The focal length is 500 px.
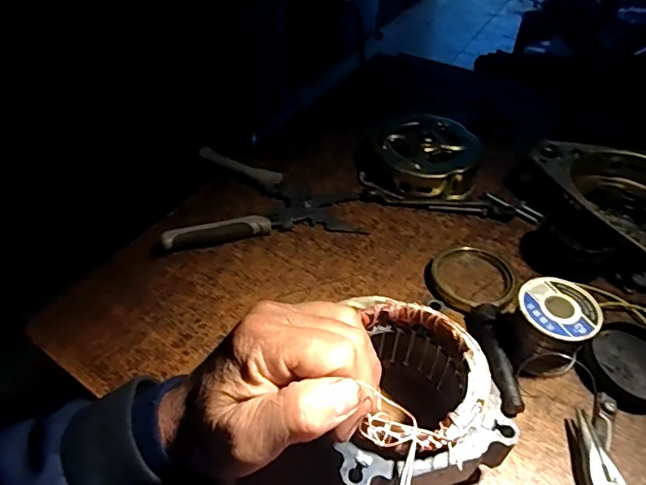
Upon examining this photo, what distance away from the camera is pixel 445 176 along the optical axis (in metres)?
0.486

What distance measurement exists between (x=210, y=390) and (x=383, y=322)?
128mm

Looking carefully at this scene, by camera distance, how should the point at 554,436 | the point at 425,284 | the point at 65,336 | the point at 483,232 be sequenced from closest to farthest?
the point at 554,436
the point at 65,336
the point at 425,284
the point at 483,232

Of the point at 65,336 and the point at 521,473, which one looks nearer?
the point at 521,473

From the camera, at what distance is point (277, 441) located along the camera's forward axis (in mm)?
223

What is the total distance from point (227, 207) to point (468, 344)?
27.5cm

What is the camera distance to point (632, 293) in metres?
0.426

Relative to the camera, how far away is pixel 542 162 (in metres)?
0.483

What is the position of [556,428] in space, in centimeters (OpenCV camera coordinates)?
(15.3, 12.3, 34.6)

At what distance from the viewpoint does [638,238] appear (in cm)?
41.1

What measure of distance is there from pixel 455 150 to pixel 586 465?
0.985ft

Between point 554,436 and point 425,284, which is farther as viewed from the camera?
point 425,284

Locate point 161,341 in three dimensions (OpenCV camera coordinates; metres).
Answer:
(-0.126, 0.077, 0.379)

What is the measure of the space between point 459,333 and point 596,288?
18.7cm

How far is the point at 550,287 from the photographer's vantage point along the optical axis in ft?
1.205

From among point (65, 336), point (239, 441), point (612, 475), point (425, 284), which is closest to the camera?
point (239, 441)

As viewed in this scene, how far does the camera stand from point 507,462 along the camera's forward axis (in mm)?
330

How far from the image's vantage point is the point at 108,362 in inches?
14.38

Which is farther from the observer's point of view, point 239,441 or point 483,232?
point 483,232

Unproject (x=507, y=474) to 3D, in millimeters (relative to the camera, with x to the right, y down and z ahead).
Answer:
(114, 145, 325)

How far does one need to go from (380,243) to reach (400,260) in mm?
25

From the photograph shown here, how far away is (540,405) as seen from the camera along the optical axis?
357 mm

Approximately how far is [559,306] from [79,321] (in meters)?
0.361
